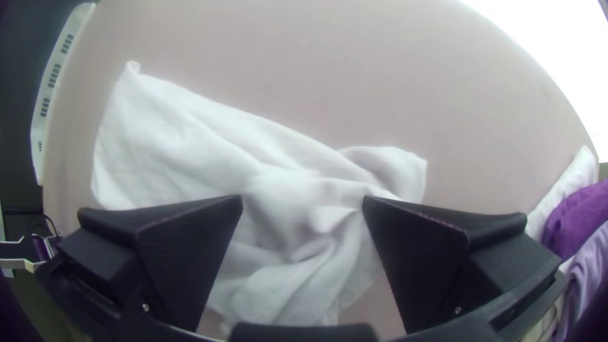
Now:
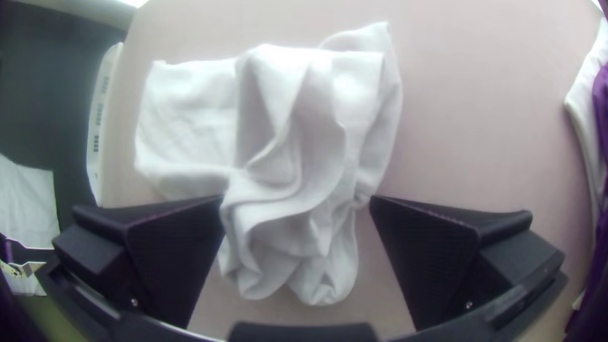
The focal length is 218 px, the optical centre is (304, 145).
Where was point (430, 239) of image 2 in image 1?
on the gripper
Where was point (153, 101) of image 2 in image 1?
[124, 130]
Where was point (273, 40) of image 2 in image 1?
[286, 103]
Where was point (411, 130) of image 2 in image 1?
hidden
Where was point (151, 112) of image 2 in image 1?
[118, 140]
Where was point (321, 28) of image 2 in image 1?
[345, 111]
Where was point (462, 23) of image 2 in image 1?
[471, 148]
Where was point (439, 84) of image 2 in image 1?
[434, 203]
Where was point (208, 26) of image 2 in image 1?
[201, 39]
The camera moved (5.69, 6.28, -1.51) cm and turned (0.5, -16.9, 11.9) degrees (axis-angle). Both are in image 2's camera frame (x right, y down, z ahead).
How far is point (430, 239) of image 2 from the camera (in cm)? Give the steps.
Same point in image 1: it moves with the camera, so can't triangulate
Depth ≈ 5.7 cm
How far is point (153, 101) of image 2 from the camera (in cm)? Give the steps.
Same point in image 1: (124, 130)
Lens distortion: too large to triangulate
Depth ≈ 19.5 cm
